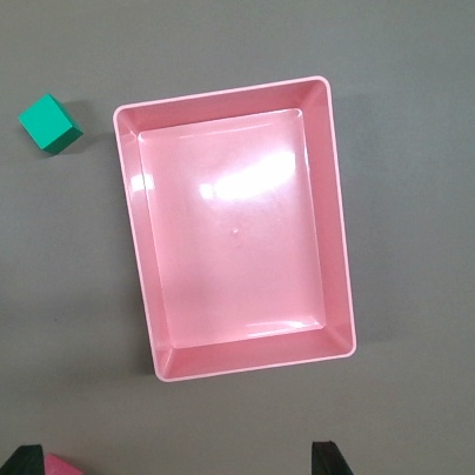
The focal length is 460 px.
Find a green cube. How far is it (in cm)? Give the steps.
Position in the image: (47, 122)
Endpoints: (33, 139), (67, 111)
Apparent size = √((67 - 33)² + (139 - 111)²) = 44 px
Physical size ≈ 5.3 cm
Depth = focal length · physical size / apparent size = 460 · 5.3 / 44 = 55.4 cm
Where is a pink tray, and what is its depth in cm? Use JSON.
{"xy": [231, 171], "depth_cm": 59.9}
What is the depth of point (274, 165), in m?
0.596
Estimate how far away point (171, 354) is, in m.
0.613
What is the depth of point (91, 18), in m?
0.574
